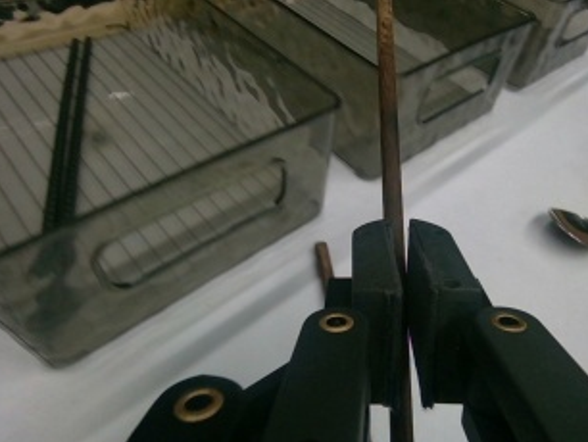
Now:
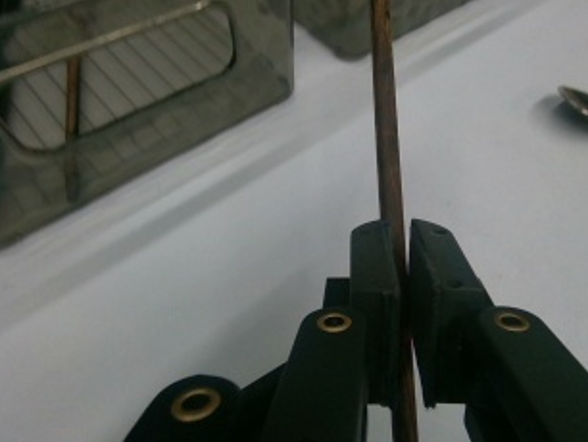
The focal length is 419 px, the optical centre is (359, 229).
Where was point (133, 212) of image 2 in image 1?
[184, 326]
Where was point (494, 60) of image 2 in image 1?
[492, 179]
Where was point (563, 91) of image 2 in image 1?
[552, 212]
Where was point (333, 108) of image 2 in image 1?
[356, 225]
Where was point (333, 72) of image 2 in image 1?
[355, 189]
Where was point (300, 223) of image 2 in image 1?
hidden
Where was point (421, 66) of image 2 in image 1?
[430, 185]
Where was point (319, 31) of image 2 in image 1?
[342, 152]
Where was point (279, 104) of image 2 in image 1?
[310, 222]
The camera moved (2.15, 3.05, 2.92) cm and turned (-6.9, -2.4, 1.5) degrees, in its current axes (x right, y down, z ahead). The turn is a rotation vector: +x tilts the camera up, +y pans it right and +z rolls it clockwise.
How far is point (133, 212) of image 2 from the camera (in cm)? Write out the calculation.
In image 1: (184, 326)
Lens distortion: small
Without the rotation = (184, 326) rotated by (6.9, 2.4, -1.5) degrees = (209, 277)
Disparity in x = 209 − 133 = 76 px
Pixels from centre = 209 − 359 = -150 px
Depth = (focal length × move right − pixels from centre × move ahead) ÷ disparity = (419 × 2.15 − (-150) × 2.92) ÷ 76 = (900.85 − (-438)) ÷ 76 = 1338.85 ÷ 76 = 17.6 cm
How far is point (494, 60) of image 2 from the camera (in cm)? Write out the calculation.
In image 1: (492, 179)
Lens distortion: small
Without the rotation = (492, 179) rotated by (6.9, 2.4, -1.5) degrees = (513, 122)
Disparity in y = 122 − 60 = 62 px
Pixels from centre = 122 − 229 = -107 px
Depth = (focal length × move down − pixels from centre × move ahead) ÷ disparity = (419 × 3.05 − (-107) × 2.92) ÷ 62 = (1277.95 − (-312.44)) ÷ 62 = 1590.39 ÷ 62 = 25.7 cm
